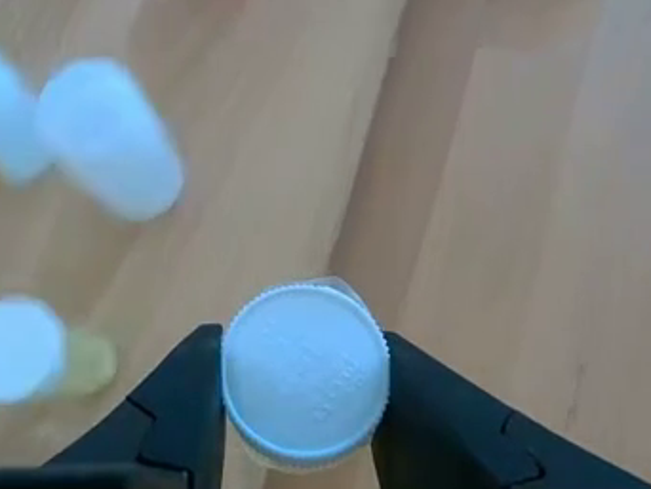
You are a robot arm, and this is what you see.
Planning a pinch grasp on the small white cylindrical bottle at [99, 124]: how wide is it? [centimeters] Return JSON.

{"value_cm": 3.3}

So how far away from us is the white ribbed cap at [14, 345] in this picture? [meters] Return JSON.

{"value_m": 0.164}

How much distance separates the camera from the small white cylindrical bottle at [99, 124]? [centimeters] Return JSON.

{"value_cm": 17.7}

